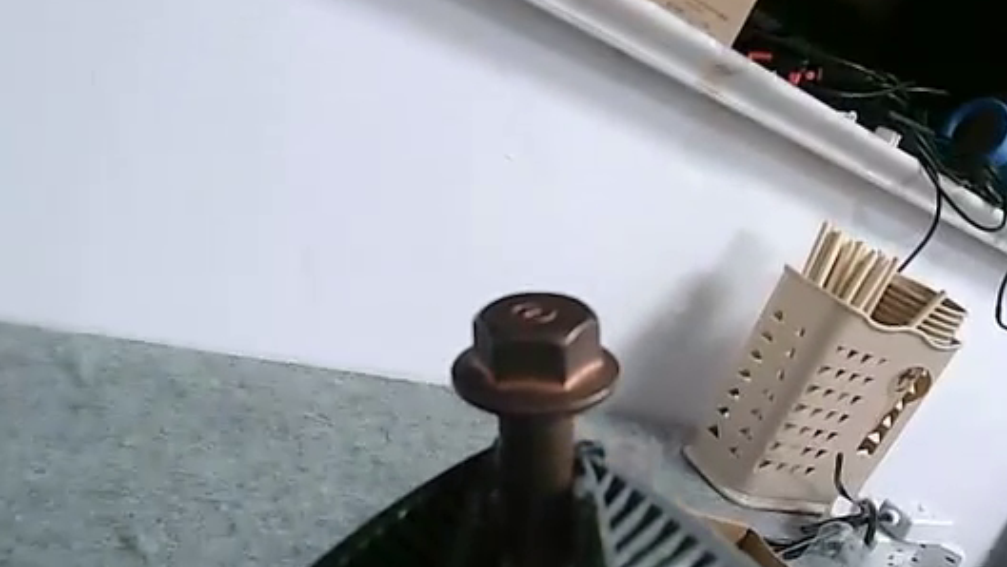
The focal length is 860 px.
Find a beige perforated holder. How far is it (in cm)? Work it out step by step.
Position in the image: (827, 383)
Edge pixels: (761, 507), (866, 319)
Span in the image = √((866 - 761)² + (507 - 319)²) = 215 px
True span ≈ 14.8 cm
Distance = focal length × true span / span in the image = 860 × 14.8 / 215 = 59.2 cm
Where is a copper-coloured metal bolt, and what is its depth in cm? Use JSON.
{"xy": [535, 366], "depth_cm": 10.4}
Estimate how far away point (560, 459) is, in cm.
11.2
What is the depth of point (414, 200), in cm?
47.9
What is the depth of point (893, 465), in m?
0.835
